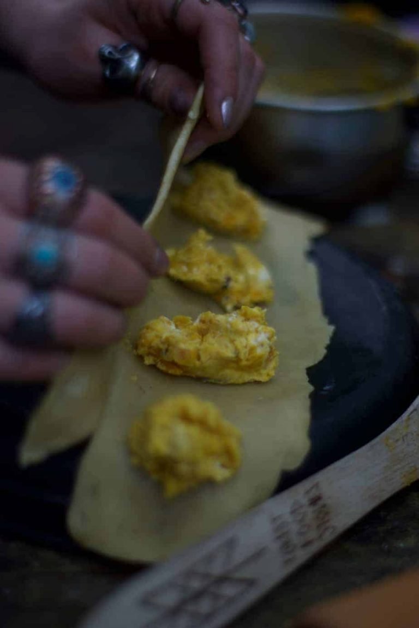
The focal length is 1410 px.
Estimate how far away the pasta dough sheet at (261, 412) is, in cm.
49.4
